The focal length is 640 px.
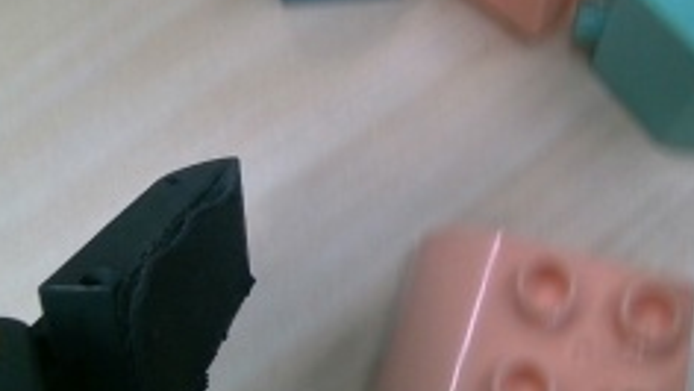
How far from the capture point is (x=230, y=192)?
3.48 inches

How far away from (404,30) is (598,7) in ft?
0.14

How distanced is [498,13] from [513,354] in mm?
76

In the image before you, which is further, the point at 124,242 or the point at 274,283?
the point at 274,283

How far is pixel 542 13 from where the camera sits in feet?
0.41

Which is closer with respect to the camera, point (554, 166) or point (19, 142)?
point (554, 166)

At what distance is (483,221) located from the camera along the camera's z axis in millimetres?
127

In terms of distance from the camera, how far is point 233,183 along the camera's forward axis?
0.294 ft

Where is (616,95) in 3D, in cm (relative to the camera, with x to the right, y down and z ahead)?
(5.8, -2.1, 13.0)

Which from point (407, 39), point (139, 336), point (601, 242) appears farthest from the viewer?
point (407, 39)

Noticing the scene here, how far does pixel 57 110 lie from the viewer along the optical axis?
0.503ft

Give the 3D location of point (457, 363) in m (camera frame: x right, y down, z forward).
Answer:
(0.018, 0.027, 0.102)

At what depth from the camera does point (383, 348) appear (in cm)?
12.2

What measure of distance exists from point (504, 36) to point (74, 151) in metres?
0.10

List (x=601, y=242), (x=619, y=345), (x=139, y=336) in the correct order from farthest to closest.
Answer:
(x=601, y=242), (x=619, y=345), (x=139, y=336)

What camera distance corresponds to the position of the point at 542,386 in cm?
9.8

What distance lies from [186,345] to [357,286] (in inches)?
2.14

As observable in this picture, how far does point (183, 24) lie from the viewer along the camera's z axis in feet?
0.52

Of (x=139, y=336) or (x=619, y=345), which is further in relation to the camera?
(x=619, y=345)

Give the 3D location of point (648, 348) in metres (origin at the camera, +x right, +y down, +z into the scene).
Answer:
(0.048, 0.025, 0.098)

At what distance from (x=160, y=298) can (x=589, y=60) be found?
0.11m

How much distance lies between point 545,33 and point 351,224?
0.204 feet

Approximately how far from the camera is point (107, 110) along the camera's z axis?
151mm
